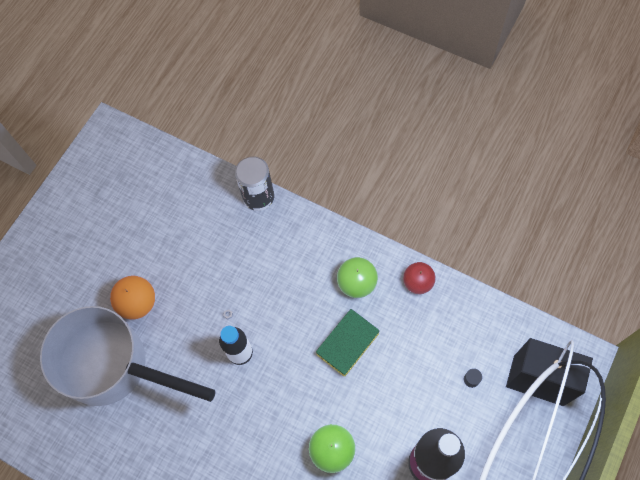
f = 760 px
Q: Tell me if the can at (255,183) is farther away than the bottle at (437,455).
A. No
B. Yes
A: B. Yes
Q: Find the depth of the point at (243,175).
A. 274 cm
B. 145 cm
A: B. 145 cm
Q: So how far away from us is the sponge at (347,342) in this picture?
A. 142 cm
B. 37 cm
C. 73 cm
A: A. 142 cm
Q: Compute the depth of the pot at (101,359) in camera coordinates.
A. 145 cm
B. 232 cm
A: A. 145 cm
